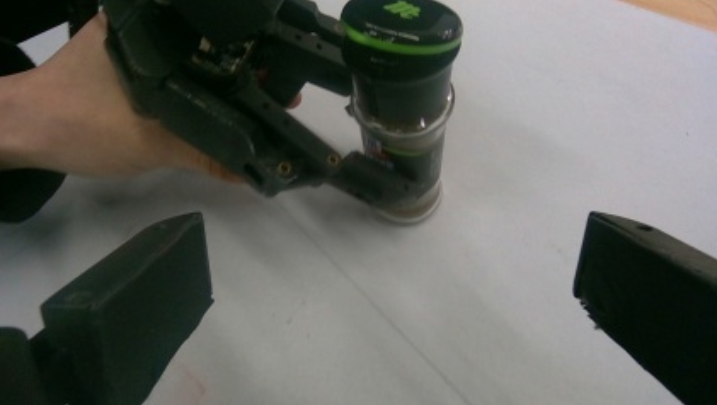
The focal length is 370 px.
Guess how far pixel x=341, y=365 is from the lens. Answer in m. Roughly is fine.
0.17
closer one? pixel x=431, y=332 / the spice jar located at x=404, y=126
spice jar located at x=404, y=126
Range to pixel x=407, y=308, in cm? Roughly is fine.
18
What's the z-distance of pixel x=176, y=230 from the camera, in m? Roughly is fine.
0.08
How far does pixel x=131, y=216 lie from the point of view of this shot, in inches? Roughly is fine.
9
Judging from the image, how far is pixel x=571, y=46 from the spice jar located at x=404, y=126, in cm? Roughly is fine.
20
